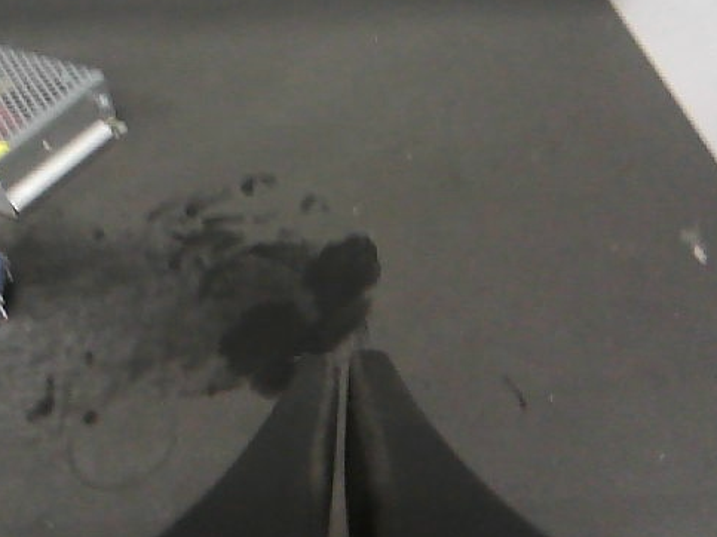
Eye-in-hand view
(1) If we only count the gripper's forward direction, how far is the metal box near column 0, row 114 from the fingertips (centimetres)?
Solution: 32.6 cm along the approach axis.
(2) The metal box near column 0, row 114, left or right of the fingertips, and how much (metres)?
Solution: Looks like 0.196 m to the left.
